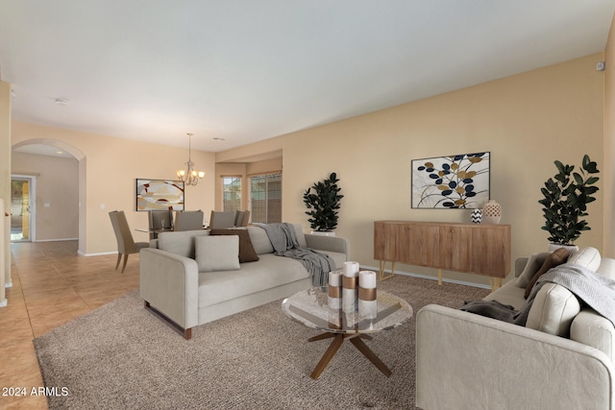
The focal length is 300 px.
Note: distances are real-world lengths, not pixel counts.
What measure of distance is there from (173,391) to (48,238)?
985 cm

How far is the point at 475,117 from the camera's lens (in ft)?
12.9

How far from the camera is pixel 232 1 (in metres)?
2.25

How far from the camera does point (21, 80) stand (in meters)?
3.65

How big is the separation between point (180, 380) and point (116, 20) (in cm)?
280

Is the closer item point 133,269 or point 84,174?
point 133,269

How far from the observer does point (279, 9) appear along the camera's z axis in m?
2.34

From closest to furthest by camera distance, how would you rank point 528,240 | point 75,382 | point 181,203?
point 75,382 < point 528,240 < point 181,203

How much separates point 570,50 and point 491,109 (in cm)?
90

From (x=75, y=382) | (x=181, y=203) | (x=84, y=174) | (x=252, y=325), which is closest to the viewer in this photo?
(x=75, y=382)

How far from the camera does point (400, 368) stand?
6.37 feet

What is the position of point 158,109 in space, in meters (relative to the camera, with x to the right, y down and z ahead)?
(-2.36, -1.50, 4.73)

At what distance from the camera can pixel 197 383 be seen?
1773mm

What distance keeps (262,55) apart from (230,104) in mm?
1643

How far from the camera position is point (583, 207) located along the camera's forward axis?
2789mm

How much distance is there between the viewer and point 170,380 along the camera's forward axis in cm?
180

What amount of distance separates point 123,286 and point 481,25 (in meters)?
4.85

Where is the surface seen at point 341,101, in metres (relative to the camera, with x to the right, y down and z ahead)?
(0.51, -1.54, 4.43)

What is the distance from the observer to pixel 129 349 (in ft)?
7.20

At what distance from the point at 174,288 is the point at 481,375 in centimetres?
214

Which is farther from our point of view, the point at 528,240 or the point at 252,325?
the point at 528,240

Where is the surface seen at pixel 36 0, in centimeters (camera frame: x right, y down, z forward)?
(-203, -153, 224)

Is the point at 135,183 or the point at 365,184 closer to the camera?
the point at 365,184
